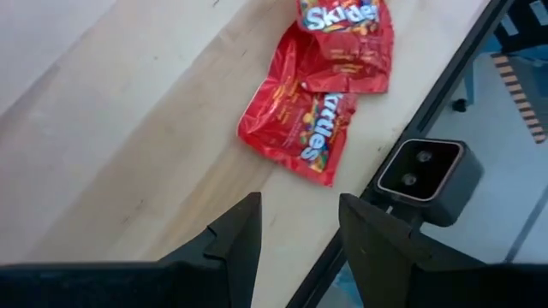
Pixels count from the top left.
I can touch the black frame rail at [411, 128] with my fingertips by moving 9.1 centimeters right, 0.4 centimeters up and 10.7 centimeters forward.
